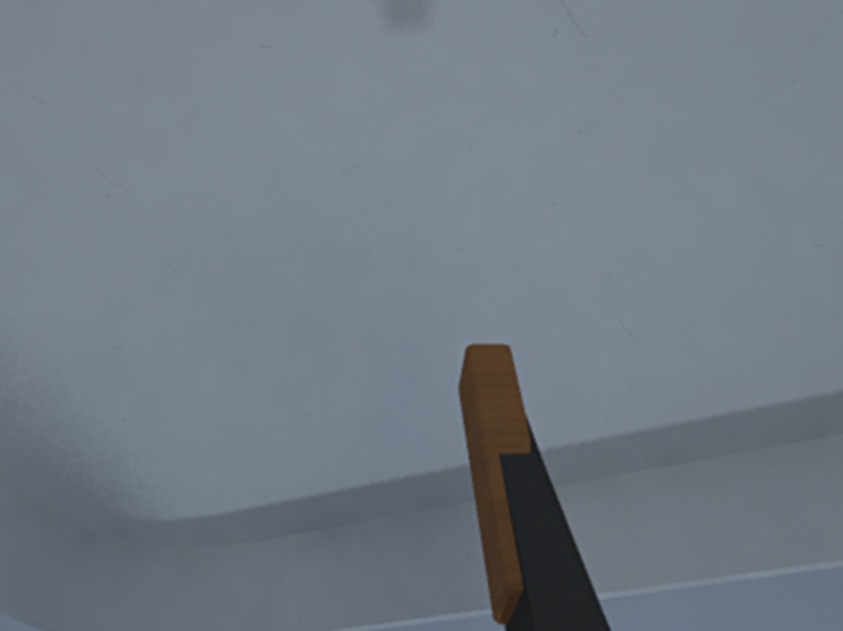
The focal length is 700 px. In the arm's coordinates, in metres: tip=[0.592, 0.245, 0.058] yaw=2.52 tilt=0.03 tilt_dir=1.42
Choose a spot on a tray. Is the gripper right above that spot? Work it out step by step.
Tray: pixel (334, 198)
Spot straight below the gripper: (244, 188)
Offset right in the picture ≈ 0.016 m
Offset up in the picture ≈ -0.003 m
Picture right, in the arm's axes = (cos(yaw), sin(yaw)) = (cos(2.52), sin(2.52)) = (-0.813, 0.582)
Picture up, in the arm's axes = (-sin(yaw), cos(yaw)) = (-0.582, -0.813)
Move = offset right * picture right + offset up * picture up = 0.016 * (-0.813, 0.582) + (-0.003) * (-0.582, -0.813) = (-0.011, 0.012) m
New position = tip + move = (0.592, 0.245) + (-0.011, 0.012) = (0.581, 0.257) m
Length of the move = sqrt((-0.011)^2 + 0.012^2) = 0.016 m
Lined up (within 0.02 m)? 0.016 < 0.02, so yes
